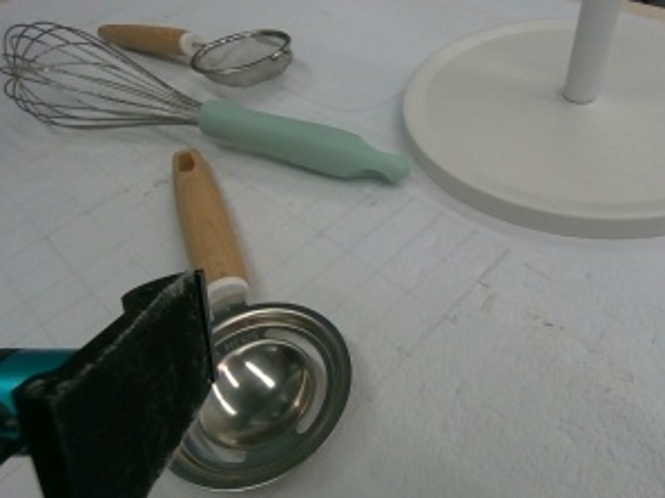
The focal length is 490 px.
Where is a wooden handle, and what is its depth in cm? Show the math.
Location: (215, 253)
Edge pixels: (181, 226), (225, 211)
Apparent size = sqrt((225 - 181)^2 + (226 - 211)^2) = 46 px
Physical size: about 2.1 cm
Depth = focal length * physical size / apparent size = 490 * 2.1 / 46 = 22.4 cm
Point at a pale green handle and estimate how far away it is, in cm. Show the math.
Location: (313, 146)
Edge pixels: (297, 163), (309, 122)
Apparent size = sqrt((309 - 297)^2 + (163 - 122)^2) = 43 px
Physical size: about 2.3 cm
Depth = focal length * physical size / apparent size = 490 * 2.3 / 43 = 26.2 cm
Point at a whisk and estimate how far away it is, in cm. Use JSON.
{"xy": [79, 85], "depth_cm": 36.7}
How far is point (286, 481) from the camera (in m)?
0.164
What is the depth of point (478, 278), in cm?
21.3
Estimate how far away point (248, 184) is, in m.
0.270
